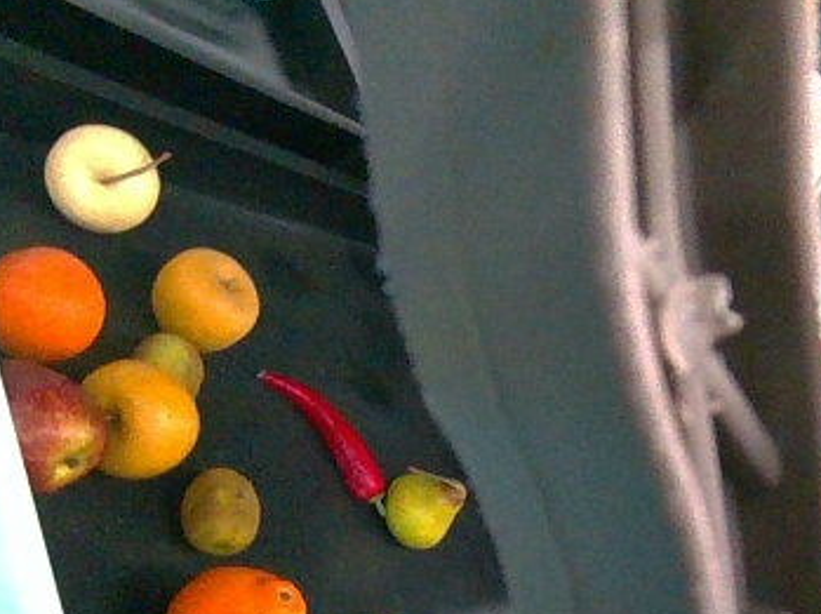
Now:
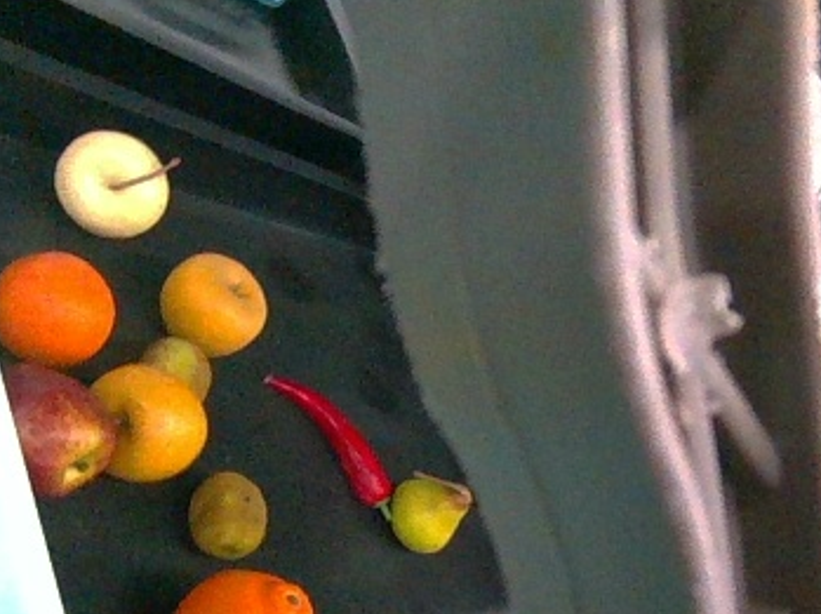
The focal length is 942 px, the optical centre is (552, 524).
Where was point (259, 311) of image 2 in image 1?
[252, 306]
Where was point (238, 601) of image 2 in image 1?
[230, 597]
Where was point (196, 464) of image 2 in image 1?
[188, 460]
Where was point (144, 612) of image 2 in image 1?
[137, 609]
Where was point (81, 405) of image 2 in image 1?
[71, 402]
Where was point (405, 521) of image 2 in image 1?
[400, 516]
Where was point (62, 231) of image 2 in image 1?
[52, 226]
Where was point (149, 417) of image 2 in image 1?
[141, 413]
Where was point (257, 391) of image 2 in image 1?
[250, 386]
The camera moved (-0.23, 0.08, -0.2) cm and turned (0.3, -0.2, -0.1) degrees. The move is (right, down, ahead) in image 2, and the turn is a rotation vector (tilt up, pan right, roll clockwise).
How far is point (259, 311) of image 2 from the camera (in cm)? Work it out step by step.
In image 1: (252, 306)
Lens distortion: small
Without the rotation = (252, 306) rotated by (-0.3, 0.2, 0.1) degrees = (256, 311)
Parallax in x = 256 - 259 = -3 px, too small to triangulate
Estimated depth ≈ 78.1 cm
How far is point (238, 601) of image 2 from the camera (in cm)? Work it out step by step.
In image 1: (230, 597)
Lens distortion: small
Without the rotation = (230, 597) rotated by (-0.3, 0.2, 0.1) degrees = (233, 601)
Parallax in x = 233 - 238 = -5 px, too small to triangulate
Estimated depth ≈ 61.2 cm
